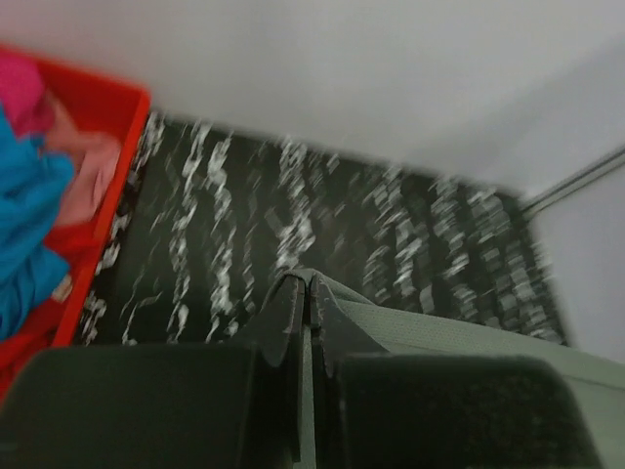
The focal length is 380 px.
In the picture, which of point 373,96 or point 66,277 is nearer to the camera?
point 66,277

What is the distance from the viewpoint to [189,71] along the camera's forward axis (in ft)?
1.828

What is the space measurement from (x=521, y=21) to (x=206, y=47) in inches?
17.01

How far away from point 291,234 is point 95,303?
0.298 m

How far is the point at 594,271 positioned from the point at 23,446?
100.4 cm

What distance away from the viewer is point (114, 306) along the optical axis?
482 millimetres

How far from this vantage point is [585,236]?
2.750 ft

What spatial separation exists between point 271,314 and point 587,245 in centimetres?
95.5

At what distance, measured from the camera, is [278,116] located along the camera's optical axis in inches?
25.55

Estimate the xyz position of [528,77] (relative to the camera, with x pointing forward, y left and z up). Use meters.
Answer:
(0.597, -0.341, 0.254)

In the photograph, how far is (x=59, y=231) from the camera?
0.408 metres

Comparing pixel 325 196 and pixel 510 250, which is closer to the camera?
pixel 325 196

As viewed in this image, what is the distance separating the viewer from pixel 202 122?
65.2cm

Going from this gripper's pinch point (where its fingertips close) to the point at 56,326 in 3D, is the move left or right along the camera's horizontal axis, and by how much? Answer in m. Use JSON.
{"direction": "left", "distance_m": 0.263}

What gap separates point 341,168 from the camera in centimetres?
73.9

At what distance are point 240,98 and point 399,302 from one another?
42.9 cm

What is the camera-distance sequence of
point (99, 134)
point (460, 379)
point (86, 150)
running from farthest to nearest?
1. point (99, 134)
2. point (86, 150)
3. point (460, 379)

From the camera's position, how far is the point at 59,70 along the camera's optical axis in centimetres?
51.8

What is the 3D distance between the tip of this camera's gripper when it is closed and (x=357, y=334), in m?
0.062

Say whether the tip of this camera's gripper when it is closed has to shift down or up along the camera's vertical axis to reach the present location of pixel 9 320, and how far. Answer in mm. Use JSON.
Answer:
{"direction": "down", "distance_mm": 60}

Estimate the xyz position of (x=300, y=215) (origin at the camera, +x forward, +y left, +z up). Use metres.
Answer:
(0.652, 0.023, 0.039)

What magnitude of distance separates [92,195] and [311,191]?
35.0 cm

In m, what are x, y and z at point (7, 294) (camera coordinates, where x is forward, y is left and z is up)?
(0.358, 0.291, -0.054)

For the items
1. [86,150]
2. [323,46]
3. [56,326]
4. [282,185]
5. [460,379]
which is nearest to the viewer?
[460,379]

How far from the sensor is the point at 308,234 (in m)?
0.641

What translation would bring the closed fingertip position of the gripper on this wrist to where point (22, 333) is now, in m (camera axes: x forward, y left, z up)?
(0.220, 0.284, -0.075)
